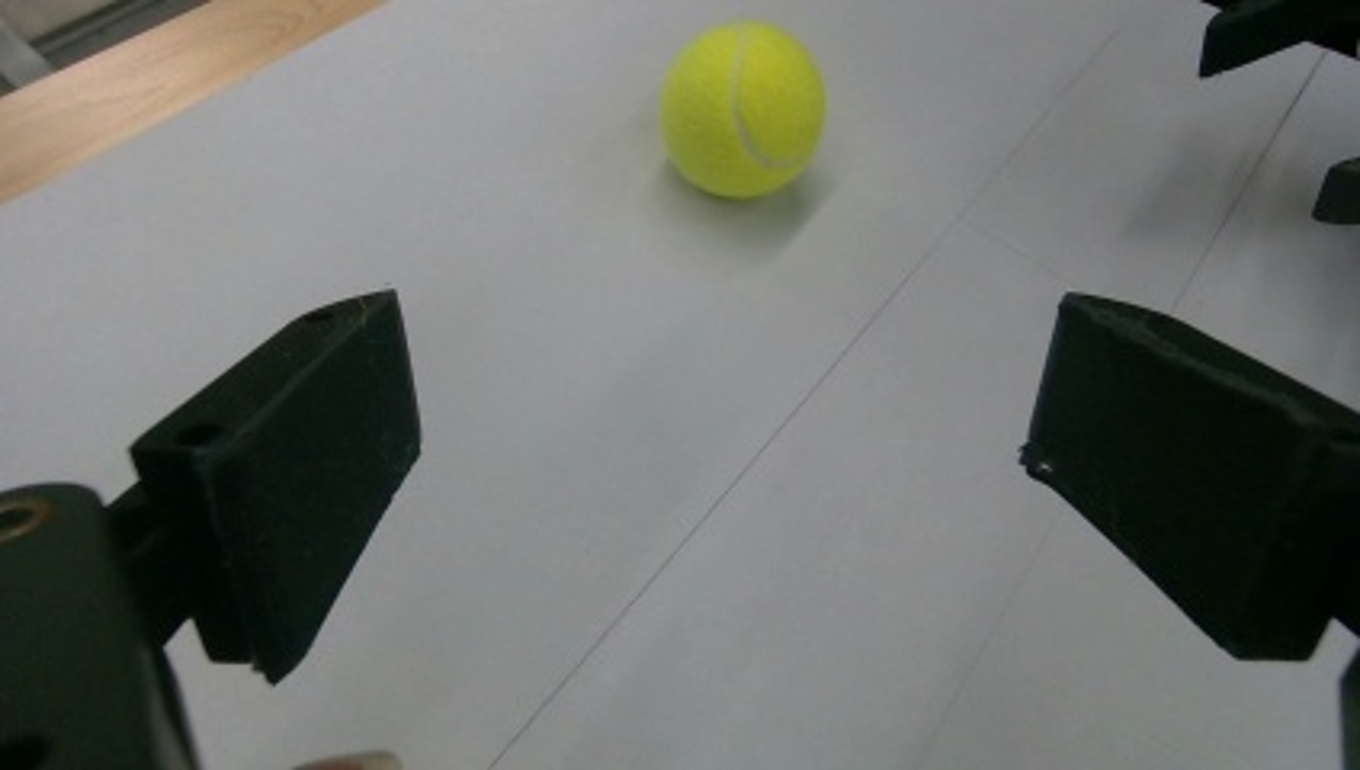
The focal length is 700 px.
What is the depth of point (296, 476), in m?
0.070
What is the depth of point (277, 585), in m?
0.067
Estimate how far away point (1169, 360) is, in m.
0.074
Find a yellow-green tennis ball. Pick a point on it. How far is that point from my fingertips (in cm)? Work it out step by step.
Where the fingertips would meet: pixel (710, 355), depth ≈ 10.8 cm
Yellow-green tennis ball: pixel (742, 94), depth ≈ 25.1 cm
Ahead = object depth − fingertip depth = 25.1 − 10.8 = 14.3 cm
Right of the fingertips ≈ 1.8 cm
Down from the fingertips ≈ -10.0 cm
Total distance = √(ahead² + right² + down²) = √(14.3² + 1.8² + (-10.0)²) = 17.5 cm
